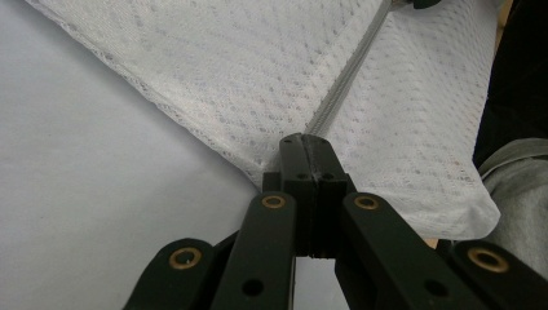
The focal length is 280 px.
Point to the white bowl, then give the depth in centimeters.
I can't tell, because I don't see any white bowl.
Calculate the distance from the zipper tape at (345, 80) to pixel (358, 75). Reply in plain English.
1.3 cm
